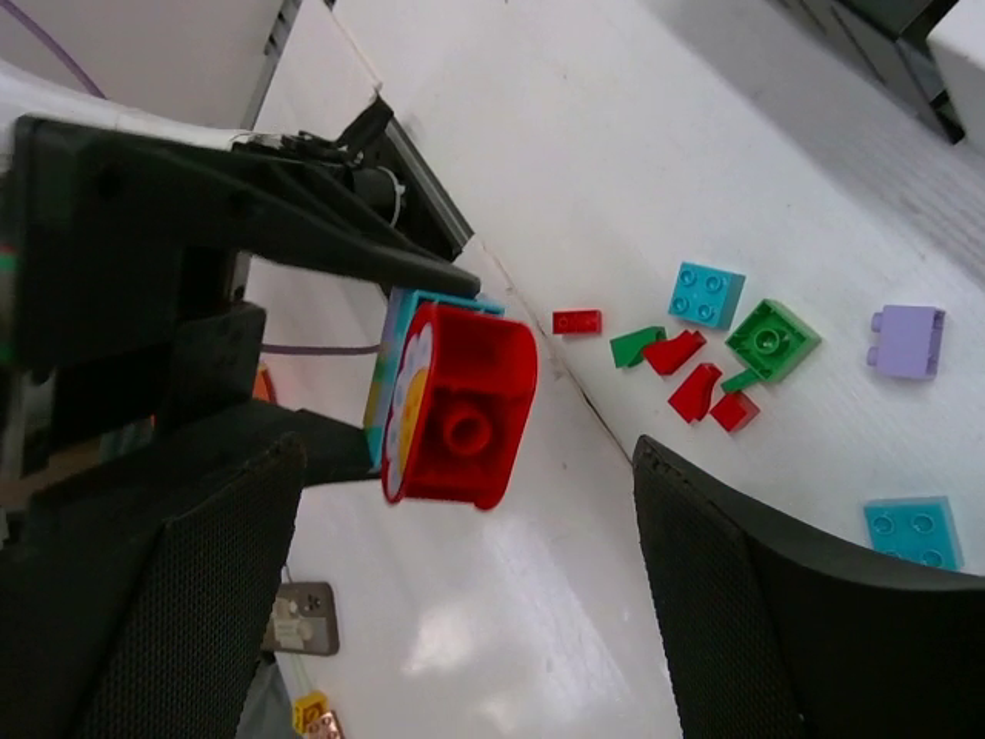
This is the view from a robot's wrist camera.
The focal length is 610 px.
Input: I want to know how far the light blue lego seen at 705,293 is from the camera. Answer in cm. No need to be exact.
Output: Looks like 34 cm.
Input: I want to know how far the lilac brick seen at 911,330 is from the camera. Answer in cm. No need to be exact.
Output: Looks like 26 cm.
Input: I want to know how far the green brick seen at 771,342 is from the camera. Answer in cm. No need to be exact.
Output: Looks like 32 cm.
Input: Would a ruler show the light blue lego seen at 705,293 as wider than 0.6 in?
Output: Yes.
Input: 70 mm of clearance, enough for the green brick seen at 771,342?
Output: Yes.
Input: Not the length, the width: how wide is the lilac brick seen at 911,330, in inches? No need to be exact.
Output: It measures about 1 in.
